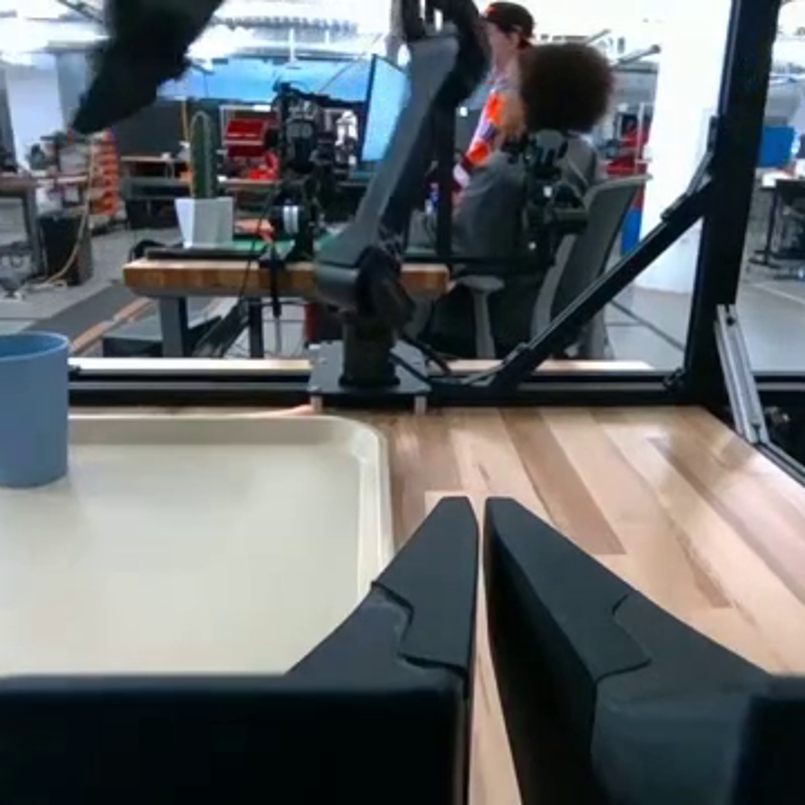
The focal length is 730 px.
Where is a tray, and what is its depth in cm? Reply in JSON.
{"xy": [188, 560], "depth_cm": 46.9}
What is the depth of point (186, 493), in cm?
56.1
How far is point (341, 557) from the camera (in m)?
0.476
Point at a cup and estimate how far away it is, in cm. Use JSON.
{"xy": [10, 365], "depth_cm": 51.5}
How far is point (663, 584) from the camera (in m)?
0.456
